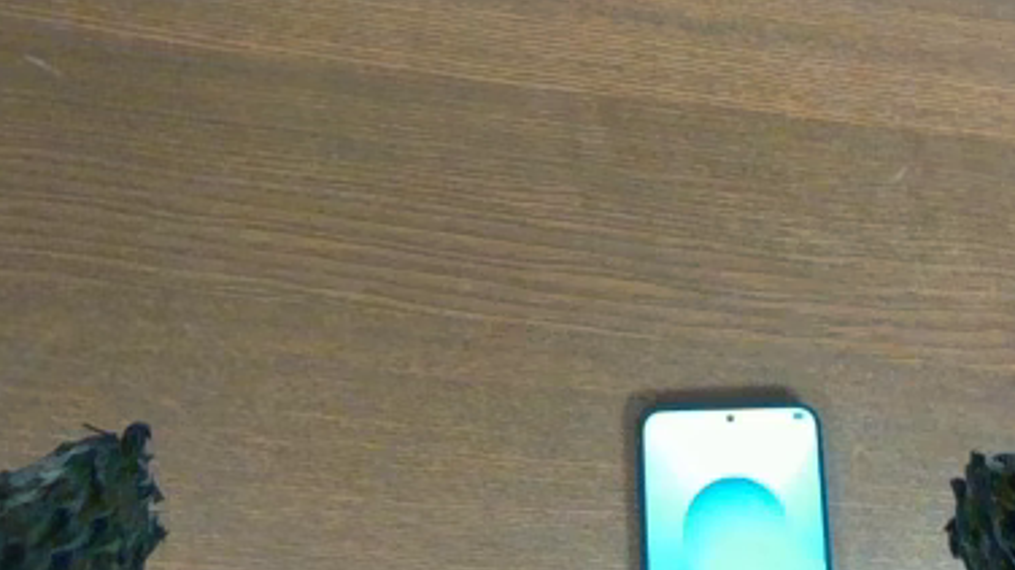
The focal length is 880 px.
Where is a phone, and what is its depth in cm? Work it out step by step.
Position in the image: (735, 490)
Edge pixels: (643, 541), (827, 532)
Size in the image = sqrt((827 - 643)**2 + (541 - 532)**2) = 184 px
True size ~ 7.5 cm
Distance from the camera = focal length * true size / size in the image = 880 * 7.5 / 184 = 35.9 cm
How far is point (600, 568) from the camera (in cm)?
34.5
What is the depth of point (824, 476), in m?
0.36
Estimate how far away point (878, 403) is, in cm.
37.4
